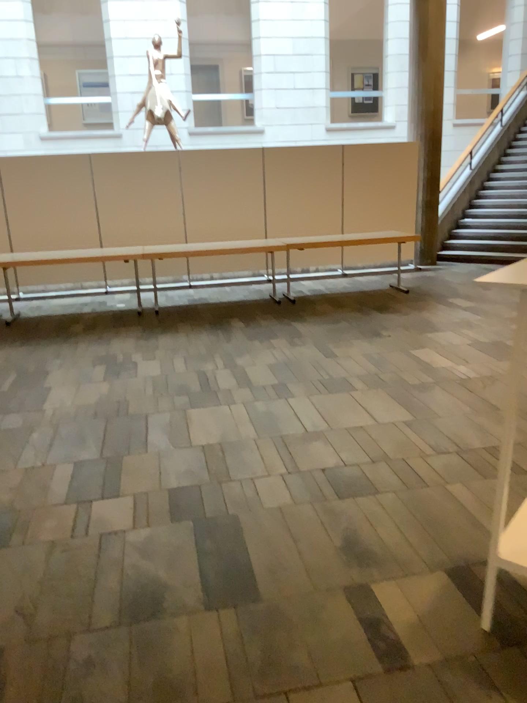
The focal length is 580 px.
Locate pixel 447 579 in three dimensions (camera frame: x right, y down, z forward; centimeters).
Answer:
(69, 87, 221)

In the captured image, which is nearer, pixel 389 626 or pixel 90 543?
pixel 389 626

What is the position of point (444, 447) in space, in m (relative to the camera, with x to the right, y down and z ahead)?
(1.01, 0.55, 3.27)

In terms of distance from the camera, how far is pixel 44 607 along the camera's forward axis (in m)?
2.15

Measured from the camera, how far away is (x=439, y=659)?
184 cm

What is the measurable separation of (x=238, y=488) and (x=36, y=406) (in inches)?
76.6

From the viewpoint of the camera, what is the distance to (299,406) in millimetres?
3961

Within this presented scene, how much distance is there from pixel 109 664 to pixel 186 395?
2.46 metres

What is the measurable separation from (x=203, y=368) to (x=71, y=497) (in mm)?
2074

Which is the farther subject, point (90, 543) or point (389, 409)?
point (389, 409)

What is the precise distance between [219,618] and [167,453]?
1389 mm

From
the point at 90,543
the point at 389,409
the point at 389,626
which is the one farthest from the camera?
the point at 389,409

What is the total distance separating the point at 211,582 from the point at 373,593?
2.01 feet

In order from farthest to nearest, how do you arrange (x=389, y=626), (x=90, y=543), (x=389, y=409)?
(x=389, y=409)
(x=90, y=543)
(x=389, y=626)

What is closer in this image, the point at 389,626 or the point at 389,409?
the point at 389,626

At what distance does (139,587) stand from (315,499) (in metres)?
0.93

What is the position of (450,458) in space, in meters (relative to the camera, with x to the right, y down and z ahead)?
(1.00, 0.59, 3.14)

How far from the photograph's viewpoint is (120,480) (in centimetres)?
305

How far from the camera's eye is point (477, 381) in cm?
427

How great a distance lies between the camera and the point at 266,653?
1.89 meters

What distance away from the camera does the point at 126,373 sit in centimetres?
475

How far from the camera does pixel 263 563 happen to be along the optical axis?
2.35m

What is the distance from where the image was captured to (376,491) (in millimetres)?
2838
